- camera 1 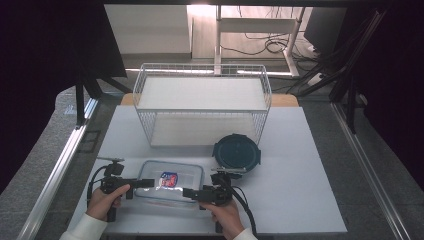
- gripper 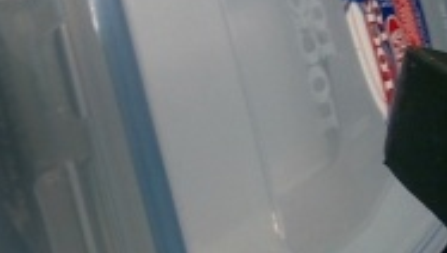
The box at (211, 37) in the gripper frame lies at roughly 8 centimetres from the camera.
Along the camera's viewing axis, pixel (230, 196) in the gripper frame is 8 centimetres out.
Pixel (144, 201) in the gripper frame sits 7 centimetres from the camera.
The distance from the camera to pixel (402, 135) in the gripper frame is 10 centimetres.
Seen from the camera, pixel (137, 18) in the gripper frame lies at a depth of 7 centimetres.
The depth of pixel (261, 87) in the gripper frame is 9 centimetres.
